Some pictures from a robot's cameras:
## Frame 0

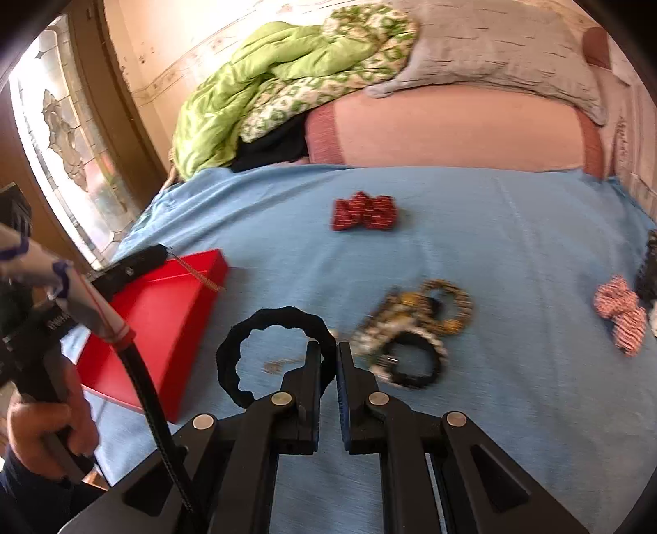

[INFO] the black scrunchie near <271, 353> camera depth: 9.1 in
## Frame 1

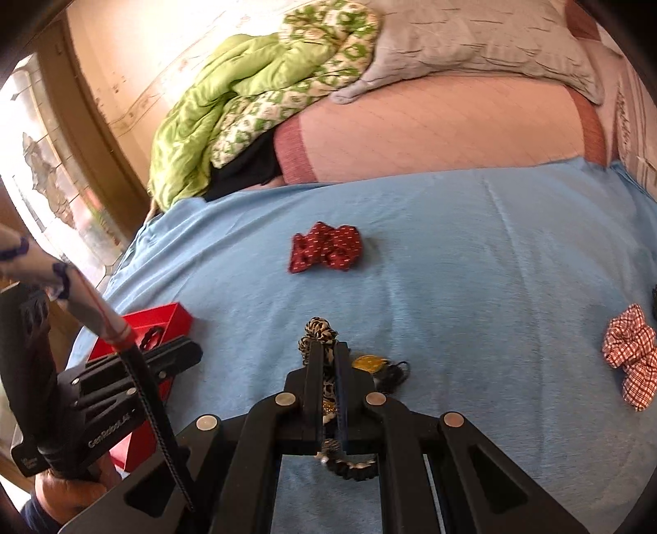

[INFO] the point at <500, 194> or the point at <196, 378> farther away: the point at <500, 194>
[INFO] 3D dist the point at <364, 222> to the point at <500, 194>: 8.7 in
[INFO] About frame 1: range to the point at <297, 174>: 21.1 in
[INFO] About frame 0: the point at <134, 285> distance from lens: 14.8 in
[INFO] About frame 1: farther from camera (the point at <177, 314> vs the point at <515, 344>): the point at <177, 314>
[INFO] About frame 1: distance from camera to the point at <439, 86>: 13.0 in
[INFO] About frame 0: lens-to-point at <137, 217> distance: 36.1 in
